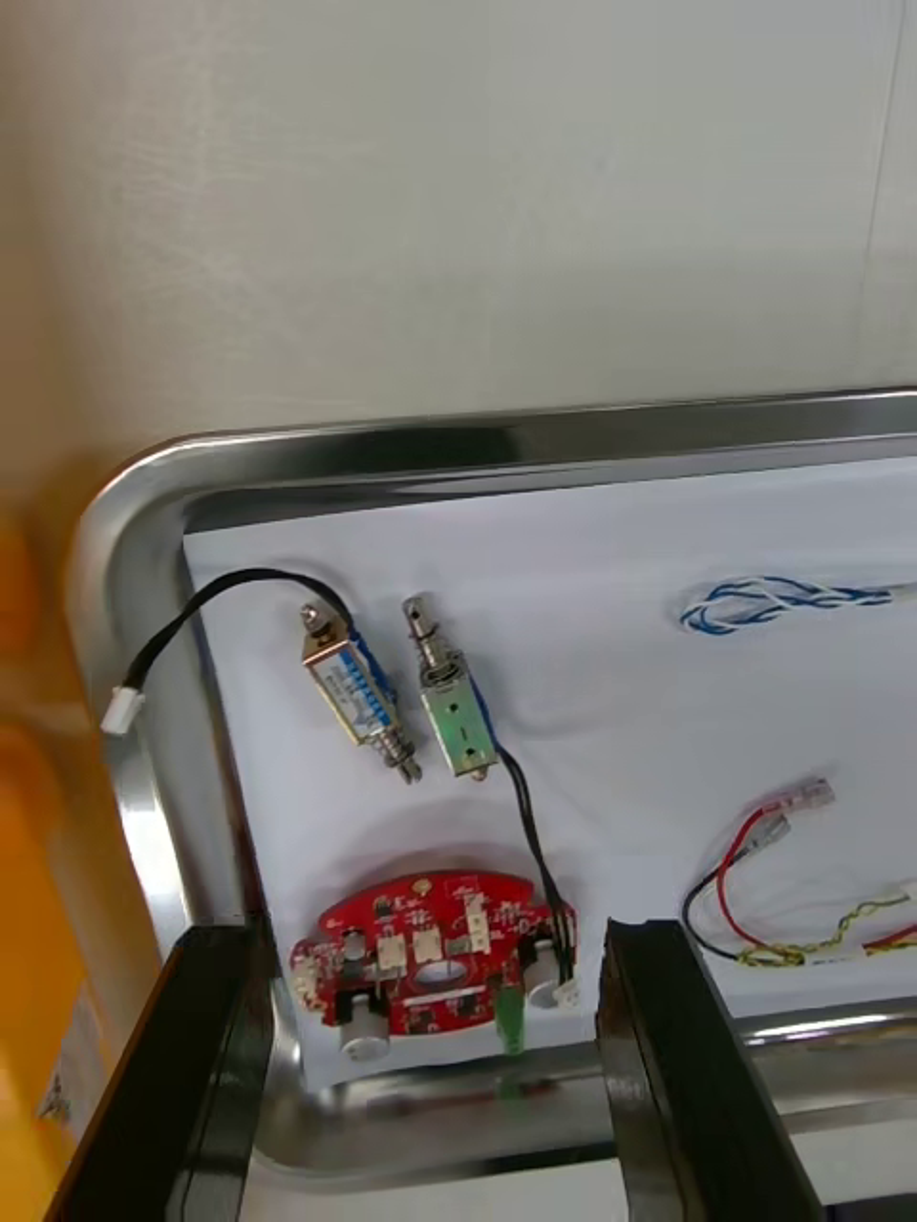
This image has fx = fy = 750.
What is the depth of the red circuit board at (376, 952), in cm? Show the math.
Real span ≈ 7.2 cm
Edge pixels: (293, 952), (516, 952)
Span in pixels = 516 - 293 = 223 px
Depth = focal length · real span / span in pixels = 750 · 7.2 / 223 = 24.2 cm
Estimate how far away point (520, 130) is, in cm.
16.6
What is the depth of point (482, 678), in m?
0.214
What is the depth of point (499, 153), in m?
0.167
